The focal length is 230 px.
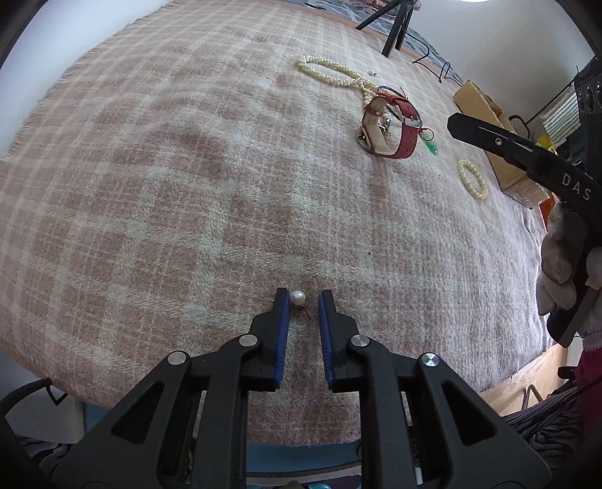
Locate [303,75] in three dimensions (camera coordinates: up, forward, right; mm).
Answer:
(174, 206, 2)

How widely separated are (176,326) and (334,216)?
11.9 centimetres

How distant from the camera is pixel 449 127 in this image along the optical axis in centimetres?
12.4

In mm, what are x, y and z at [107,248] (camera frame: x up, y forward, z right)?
(-7, 103, -116)

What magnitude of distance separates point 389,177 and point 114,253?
212mm

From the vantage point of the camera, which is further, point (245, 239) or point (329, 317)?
point (245, 239)

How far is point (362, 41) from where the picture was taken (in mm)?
334

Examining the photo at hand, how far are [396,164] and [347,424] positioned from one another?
8.25 inches

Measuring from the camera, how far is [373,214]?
16.6 cm

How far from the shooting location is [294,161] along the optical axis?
16.1cm

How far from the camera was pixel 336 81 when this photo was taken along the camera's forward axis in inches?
8.39

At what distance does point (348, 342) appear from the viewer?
78mm

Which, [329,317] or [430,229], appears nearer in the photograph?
[329,317]

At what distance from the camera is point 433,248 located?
0.564ft

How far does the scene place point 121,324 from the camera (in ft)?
0.303

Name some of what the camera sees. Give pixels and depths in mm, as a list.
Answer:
- plaid blanket (169, 181): 129 mm
- pearl earring (298, 298): 126 mm

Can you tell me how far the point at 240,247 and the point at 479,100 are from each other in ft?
1.599

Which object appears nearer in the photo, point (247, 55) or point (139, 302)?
point (139, 302)
